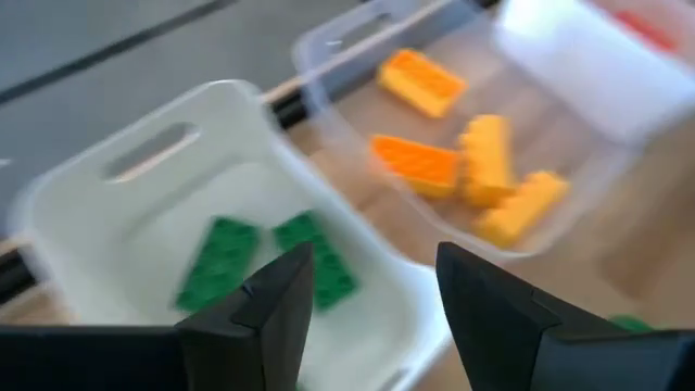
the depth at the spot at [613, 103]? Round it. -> 0.30 metres
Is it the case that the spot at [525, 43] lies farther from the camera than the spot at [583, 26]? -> yes
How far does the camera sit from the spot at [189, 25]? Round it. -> 1.54 metres
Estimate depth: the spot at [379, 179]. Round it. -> 0.25 metres
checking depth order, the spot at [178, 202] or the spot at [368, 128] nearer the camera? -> the spot at [178, 202]
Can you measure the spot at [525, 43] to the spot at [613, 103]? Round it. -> 0.10 metres
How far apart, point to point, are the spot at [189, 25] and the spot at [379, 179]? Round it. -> 1.66 metres
